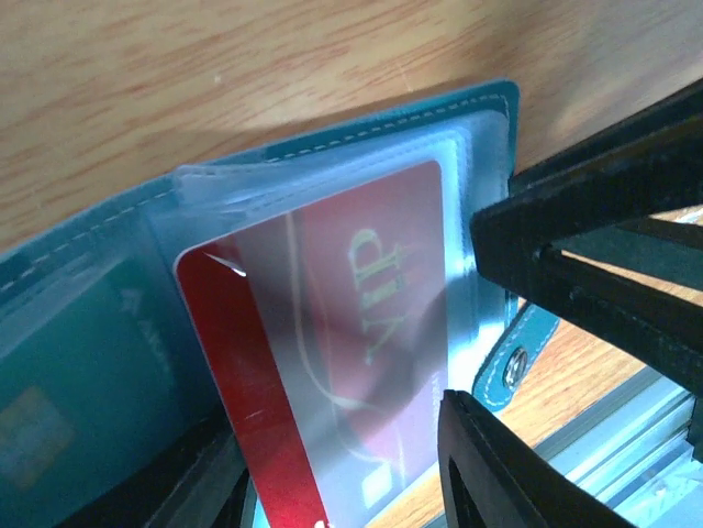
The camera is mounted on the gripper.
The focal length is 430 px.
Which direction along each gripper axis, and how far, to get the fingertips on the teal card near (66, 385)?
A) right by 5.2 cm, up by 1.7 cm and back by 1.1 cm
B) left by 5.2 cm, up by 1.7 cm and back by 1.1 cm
B
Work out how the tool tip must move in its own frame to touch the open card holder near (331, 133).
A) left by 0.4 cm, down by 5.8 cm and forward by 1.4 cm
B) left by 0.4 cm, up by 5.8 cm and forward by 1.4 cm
B
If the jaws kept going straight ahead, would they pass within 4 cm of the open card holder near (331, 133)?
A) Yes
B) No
B
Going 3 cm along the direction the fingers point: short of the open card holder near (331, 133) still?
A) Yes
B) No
B
